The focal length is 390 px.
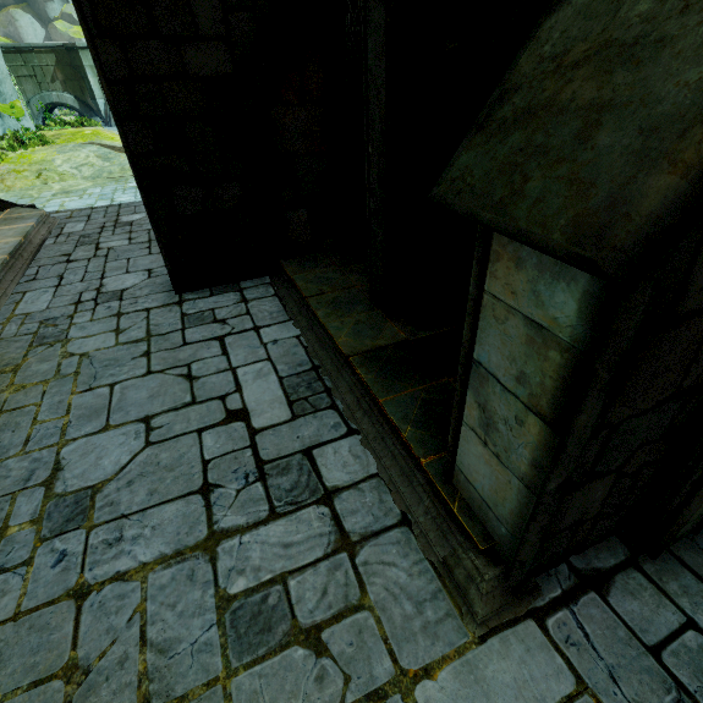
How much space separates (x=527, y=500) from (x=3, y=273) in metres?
9.19

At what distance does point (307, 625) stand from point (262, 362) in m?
3.02

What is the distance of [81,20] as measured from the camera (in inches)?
181

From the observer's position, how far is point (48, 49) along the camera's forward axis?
2566cm

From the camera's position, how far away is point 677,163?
39.6 inches

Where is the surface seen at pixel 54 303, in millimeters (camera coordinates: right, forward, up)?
(-4854, 6550, 775)

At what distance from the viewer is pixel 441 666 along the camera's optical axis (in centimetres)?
230

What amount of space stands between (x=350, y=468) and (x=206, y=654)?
1.64 metres

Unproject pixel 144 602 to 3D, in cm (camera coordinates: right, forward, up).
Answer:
(-142, 271, -173)

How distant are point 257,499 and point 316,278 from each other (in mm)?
3672

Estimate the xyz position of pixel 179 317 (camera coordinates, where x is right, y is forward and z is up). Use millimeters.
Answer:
(-2582, 5964, 509)

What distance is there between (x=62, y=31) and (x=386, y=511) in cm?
6555

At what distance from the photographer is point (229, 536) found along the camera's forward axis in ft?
10.1

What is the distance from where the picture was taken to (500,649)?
7.71 feet

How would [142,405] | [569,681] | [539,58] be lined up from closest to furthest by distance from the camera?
[539,58]
[569,681]
[142,405]

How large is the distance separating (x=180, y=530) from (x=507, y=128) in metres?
3.42

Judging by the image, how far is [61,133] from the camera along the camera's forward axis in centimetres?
1853

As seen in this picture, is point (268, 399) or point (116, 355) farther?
point (116, 355)

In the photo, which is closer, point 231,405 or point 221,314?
point 231,405

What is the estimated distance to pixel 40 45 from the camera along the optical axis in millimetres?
25381

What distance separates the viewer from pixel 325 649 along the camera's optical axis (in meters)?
2.41

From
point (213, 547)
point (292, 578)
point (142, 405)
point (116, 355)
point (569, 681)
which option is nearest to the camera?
point (569, 681)

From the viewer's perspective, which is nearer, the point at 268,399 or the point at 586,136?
the point at 586,136
